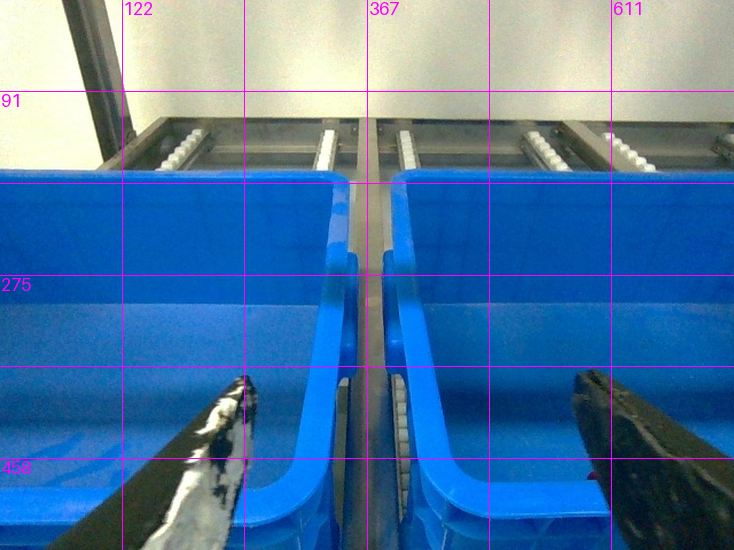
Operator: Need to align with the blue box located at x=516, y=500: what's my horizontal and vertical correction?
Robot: Right: 4.6 cm and down: 9.3 cm
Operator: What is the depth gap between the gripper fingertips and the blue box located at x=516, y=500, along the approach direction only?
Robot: Approx. 3.8 cm
